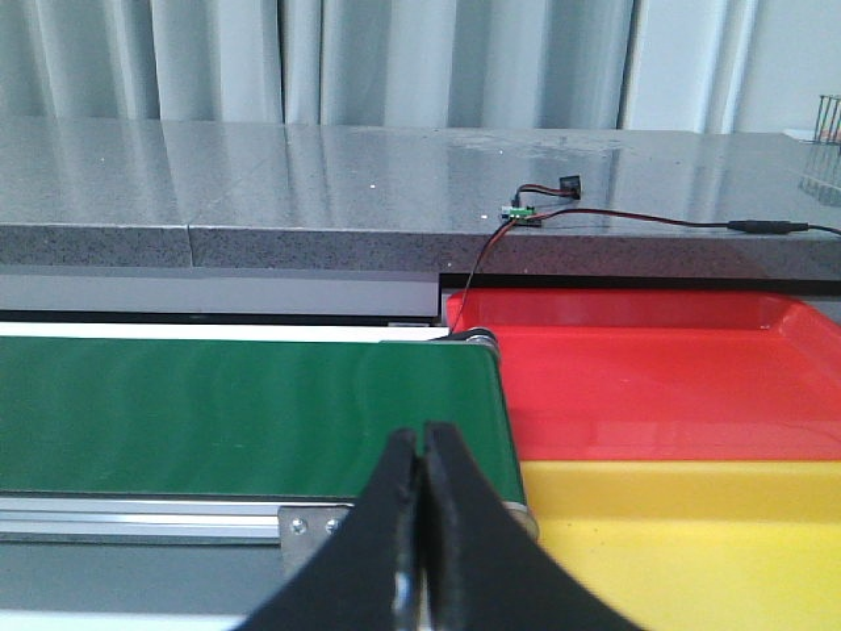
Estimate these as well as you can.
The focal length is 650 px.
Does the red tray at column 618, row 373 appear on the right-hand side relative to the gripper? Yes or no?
Yes
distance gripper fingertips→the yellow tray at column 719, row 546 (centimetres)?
30.4
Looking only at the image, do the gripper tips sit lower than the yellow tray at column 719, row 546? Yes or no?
No
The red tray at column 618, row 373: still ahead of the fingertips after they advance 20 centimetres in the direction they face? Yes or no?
Yes
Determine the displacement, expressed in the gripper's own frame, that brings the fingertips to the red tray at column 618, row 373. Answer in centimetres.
right: 15.9, down: 17.2, forward: 37.9
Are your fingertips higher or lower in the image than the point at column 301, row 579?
Higher
